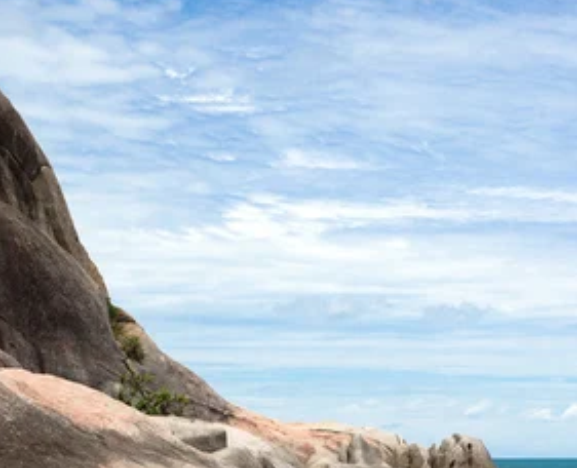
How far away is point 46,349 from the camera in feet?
118

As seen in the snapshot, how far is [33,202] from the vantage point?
39.7 m

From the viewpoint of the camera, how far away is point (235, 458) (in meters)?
19.6

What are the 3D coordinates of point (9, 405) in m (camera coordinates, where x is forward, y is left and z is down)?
(10.98, 2.42, 1.49)

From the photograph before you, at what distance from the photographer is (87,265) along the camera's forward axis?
143 feet

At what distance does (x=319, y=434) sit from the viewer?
40786 mm

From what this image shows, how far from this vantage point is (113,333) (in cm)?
4077

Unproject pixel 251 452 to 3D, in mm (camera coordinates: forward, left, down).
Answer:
(21031, 617, 3669)

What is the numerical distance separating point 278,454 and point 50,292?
12.3 m

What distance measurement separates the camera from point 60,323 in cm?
3667

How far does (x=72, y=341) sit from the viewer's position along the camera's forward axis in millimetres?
36798

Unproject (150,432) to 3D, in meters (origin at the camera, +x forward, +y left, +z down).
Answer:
(13.22, 1.44, 2.08)

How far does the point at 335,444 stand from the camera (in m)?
39.7
